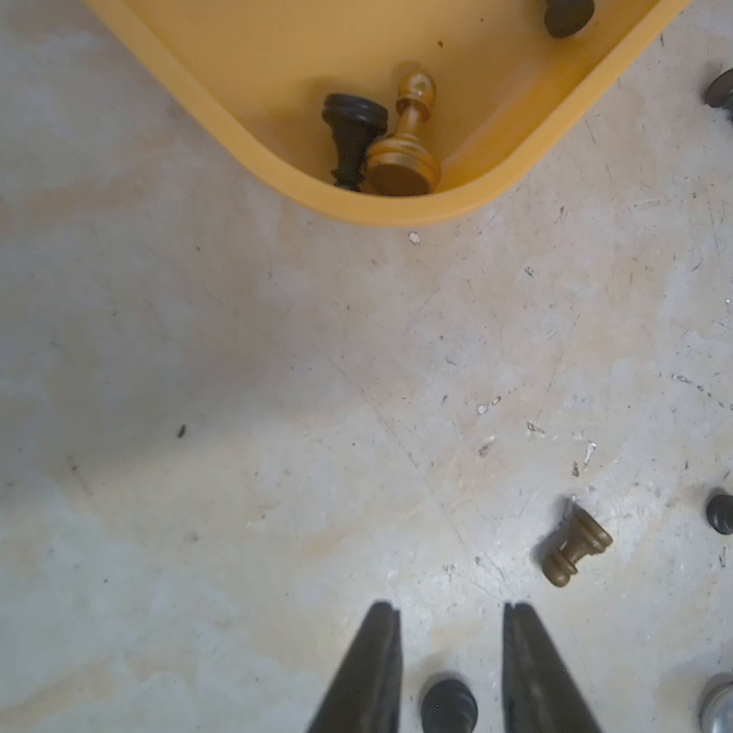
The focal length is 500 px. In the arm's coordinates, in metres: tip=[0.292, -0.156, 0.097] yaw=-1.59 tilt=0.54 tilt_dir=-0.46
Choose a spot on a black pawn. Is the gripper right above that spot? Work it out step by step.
Black pawn: pixel (450, 710)
Going straight down, the gripper lands at: (373, 486)
Error right in the image ≈ 0.026 m
Error up in the image ≈ -0.075 m
Image right, in the arm's axes = (cos(yaw), sin(yaw)) = (cos(-1.59), sin(-1.59)) = (-0.019, -1.000)
Image up, in the arm's axes = (-sin(yaw), cos(yaw)) = (1.000, -0.019)
Move = error right × image right + error up × image up = 0.026 × (-0.019, -1.000) + (-0.075) × (1.000, -0.019) = (-0.075, -0.025) m
Target = tip + move = (0.292, -0.156) + (-0.075, -0.025) = (0.217, -0.181) m
Length of the move = √((-0.075)² + (-0.025)²) = 0.079 m
Lined up (within 0.02 m)? 0.079 ≥ 0.02, so no
